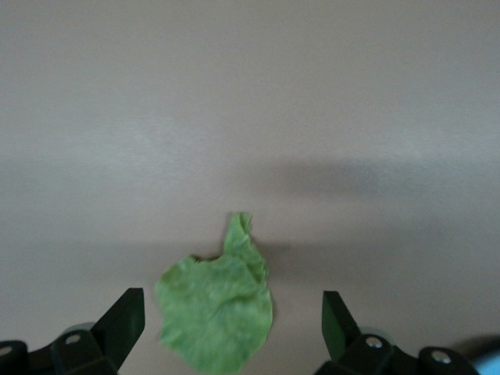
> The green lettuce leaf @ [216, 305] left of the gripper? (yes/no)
yes
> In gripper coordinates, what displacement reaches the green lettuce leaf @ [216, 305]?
2.2 centimeters to the left, 4.9 centimeters down, 10.1 centimeters forward
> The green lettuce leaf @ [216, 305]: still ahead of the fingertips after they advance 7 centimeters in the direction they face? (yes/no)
yes
